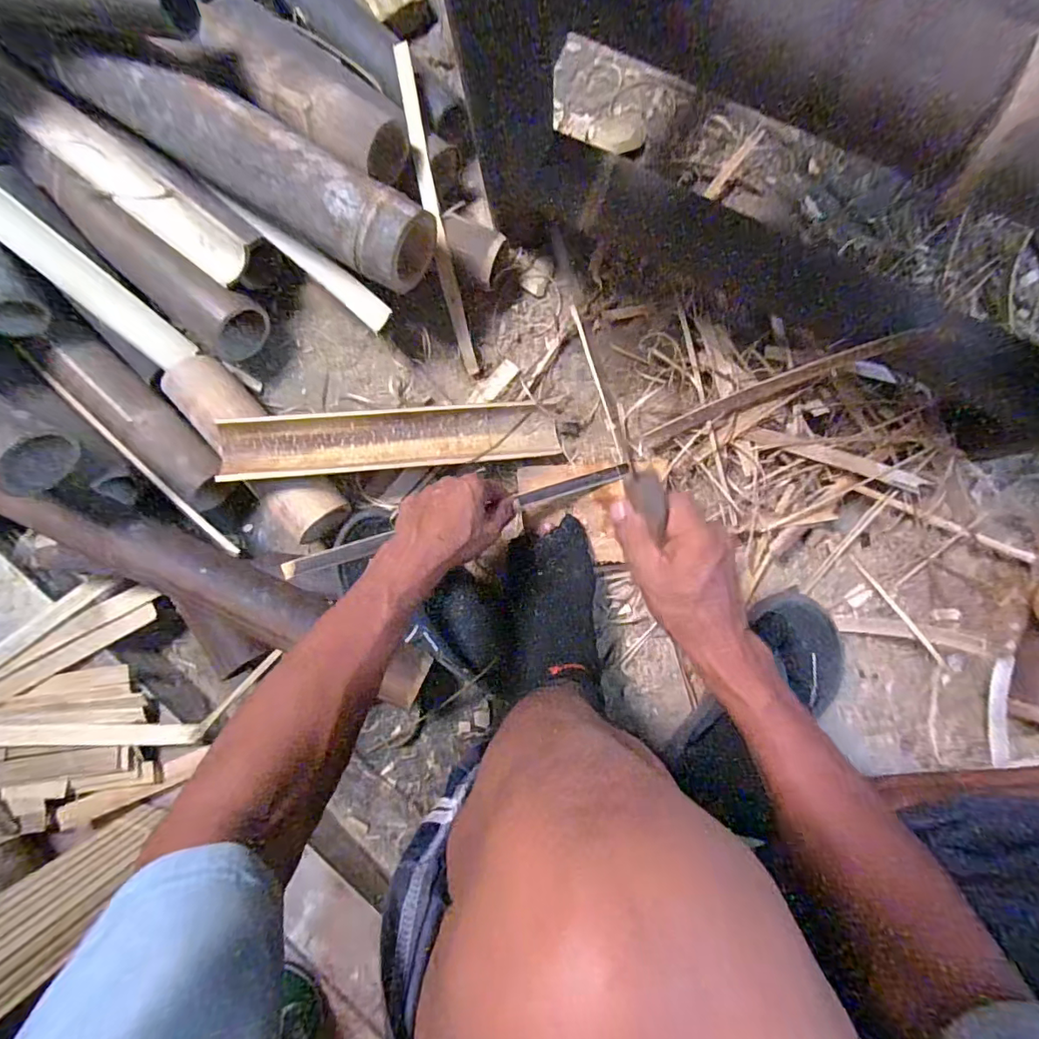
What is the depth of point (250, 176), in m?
0.472
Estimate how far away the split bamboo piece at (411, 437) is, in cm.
58.4
